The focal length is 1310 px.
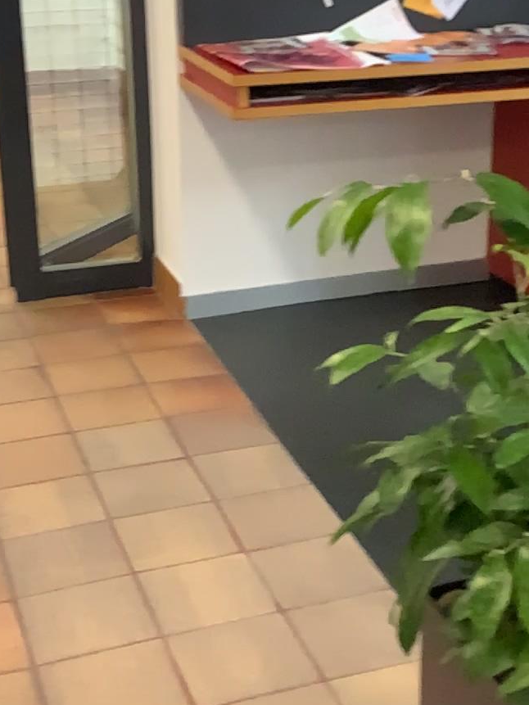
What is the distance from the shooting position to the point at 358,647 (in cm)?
258

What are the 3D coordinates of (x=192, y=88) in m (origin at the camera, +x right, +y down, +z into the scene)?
(-0.21, -0.77, 3.81)

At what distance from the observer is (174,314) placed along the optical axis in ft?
14.1

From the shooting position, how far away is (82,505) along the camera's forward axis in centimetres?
312

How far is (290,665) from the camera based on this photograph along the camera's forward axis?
2531mm

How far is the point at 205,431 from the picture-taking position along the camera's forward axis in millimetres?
3494

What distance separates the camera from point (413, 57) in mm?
3845

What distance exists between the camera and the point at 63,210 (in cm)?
485

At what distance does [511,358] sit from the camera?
1541 millimetres

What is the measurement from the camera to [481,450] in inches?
63.5

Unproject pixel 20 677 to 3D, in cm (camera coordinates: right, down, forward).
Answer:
(-45, 60, 250)
